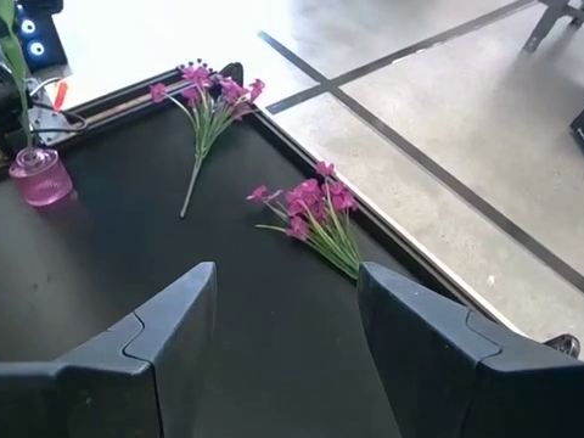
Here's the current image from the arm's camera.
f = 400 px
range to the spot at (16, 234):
0.54m
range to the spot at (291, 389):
0.47m
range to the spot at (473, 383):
0.06m
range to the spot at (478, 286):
1.56m
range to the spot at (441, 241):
1.66m
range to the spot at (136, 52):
2.15m
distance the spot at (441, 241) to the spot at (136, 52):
1.86m
